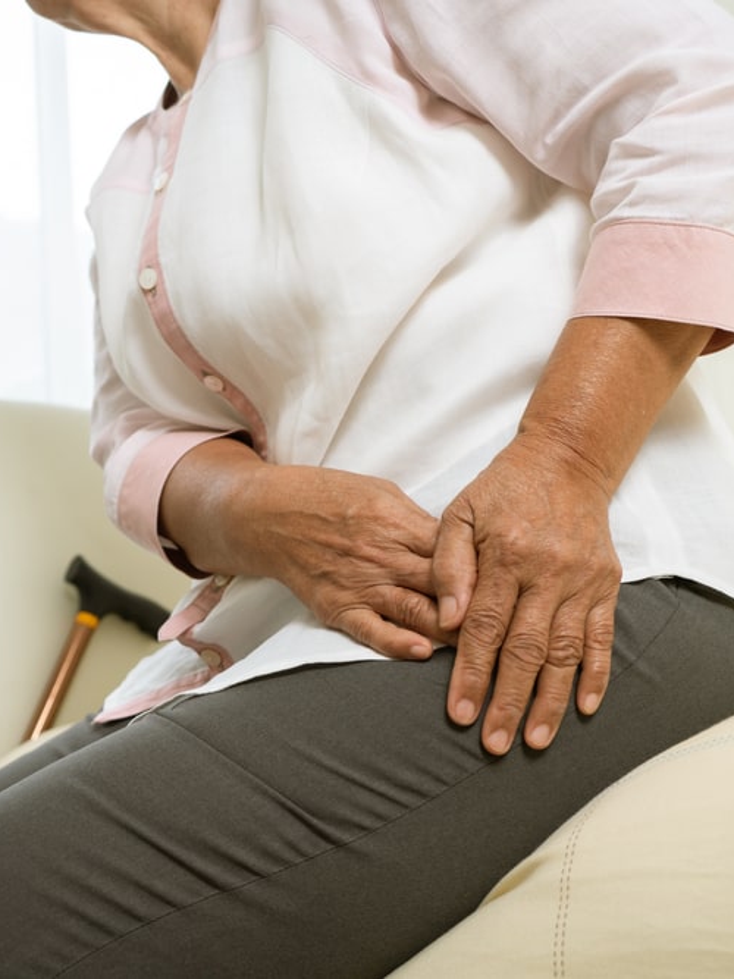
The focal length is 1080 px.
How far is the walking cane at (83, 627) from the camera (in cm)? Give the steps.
Edges: (122, 586), (24, 740)
True span ~ 28.8 cm
Span in the image = sqrt((122 - 24)**2 + (740 - 586)**2) = 183 px
Depth = focal length * true span / span in the image = 1080 * 28.8 / 183 = 170.0 cm
